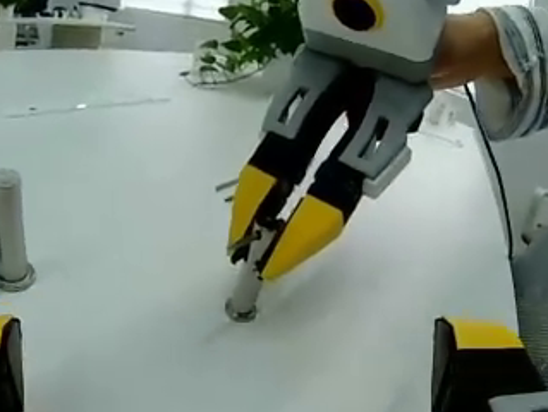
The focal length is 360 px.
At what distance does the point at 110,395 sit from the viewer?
5.18 inches

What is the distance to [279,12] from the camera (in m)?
0.819

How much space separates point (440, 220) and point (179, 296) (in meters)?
0.339

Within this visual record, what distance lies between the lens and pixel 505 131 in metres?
0.251

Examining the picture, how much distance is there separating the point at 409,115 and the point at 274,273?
0.106m

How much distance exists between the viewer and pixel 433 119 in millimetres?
1390

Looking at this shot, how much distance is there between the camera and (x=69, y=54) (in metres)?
0.854

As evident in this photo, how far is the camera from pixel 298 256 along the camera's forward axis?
0.172m

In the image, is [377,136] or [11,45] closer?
[377,136]

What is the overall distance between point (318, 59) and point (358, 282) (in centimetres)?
16.0

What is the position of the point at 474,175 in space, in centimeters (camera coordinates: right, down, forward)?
(44.1, -5.3, 70.8)

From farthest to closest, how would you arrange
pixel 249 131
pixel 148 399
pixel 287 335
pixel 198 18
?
pixel 198 18 > pixel 249 131 > pixel 287 335 > pixel 148 399

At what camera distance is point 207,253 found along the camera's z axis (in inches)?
9.75

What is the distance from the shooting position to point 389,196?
0.447 metres

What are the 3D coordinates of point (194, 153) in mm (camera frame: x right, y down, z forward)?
(-89, -59, 404)

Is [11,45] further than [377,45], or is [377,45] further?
[11,45]

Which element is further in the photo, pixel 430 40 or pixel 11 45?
pixel 11 45

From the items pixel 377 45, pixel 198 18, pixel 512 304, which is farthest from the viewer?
pixel 198 18

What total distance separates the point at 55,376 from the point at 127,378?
0.109ft

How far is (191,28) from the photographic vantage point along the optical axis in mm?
3119

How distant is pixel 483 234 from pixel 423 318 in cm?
24.4

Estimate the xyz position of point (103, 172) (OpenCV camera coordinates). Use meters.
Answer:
(-0.154, -0.029, 0.306)

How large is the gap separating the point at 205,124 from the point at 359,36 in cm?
38.0
